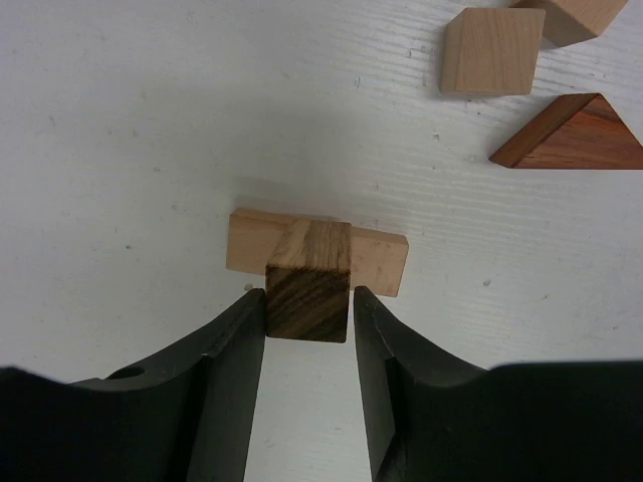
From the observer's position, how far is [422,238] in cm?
20.6

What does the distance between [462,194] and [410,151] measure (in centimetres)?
3.4

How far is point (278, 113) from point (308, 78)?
2.2 cm

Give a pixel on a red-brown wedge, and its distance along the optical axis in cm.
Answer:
(574, 145), 15.8 cm

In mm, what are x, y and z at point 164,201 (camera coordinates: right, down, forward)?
(-84, -23, 210)

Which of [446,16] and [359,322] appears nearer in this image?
[359,322]

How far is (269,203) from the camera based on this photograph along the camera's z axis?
20.6 cm

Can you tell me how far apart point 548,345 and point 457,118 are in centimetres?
13.7

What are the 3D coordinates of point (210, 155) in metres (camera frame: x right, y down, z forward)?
(-0.057, -0.045, 0.200)

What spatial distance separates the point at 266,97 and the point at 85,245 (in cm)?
13.2

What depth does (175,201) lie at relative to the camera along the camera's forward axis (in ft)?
0.687

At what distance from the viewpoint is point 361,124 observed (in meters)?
0.190

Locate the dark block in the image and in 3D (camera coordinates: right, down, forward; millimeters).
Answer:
(307, 286), at (-5, 15, 136)

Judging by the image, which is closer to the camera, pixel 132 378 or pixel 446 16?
pixel 132 378

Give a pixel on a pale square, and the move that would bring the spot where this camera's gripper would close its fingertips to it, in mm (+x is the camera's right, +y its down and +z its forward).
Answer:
[493,50], offset (70, -93, 0)

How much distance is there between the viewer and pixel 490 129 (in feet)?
0.609

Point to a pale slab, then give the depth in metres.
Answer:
(377, 263), 0.198 metres

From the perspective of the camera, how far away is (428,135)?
18.9cm

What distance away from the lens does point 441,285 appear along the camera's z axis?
21.4 centimetres

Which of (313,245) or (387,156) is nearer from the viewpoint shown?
(313,245)

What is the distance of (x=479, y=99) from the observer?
0.597 feet
